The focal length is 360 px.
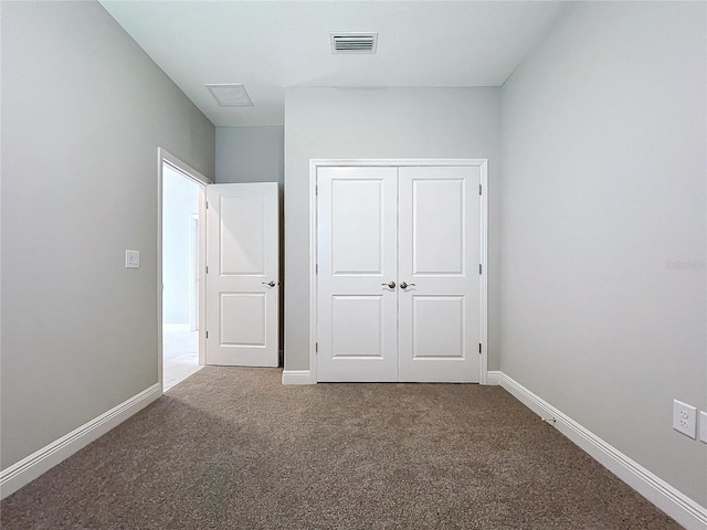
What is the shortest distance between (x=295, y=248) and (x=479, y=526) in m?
2.43

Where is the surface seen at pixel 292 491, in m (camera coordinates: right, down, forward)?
(-0.28, 1.04, 1.66)

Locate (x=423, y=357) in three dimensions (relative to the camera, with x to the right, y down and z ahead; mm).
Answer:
(642, 844, 3309)

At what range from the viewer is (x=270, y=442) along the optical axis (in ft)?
7.07

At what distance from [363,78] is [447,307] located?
2.15 metres

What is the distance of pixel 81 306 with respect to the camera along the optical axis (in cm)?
211

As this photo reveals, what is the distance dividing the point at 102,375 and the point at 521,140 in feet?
11.3

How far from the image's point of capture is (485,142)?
328 cm

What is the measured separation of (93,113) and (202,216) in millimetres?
1840

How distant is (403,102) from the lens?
3.28 metres

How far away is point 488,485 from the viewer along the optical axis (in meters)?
1.71

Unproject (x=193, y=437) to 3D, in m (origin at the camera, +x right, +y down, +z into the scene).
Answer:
(-0.98, 1.07, 2.23)

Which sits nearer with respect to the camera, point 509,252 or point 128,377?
point 128,377

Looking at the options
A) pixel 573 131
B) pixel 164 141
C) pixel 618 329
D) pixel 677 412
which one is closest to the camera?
pixel 677 412

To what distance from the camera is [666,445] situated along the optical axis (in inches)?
60.8

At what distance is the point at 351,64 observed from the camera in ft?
9.59

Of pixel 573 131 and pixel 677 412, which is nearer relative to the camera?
pixel 677 412

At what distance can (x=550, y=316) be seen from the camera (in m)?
2.47

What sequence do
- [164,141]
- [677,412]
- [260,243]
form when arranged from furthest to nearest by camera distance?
1. [260,243]
2. [164,141]
3. [677,412]

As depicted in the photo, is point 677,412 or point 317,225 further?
point 317,225

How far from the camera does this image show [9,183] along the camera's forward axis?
1662mm

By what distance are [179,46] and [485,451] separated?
3.41 metres

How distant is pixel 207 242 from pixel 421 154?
8.06ft
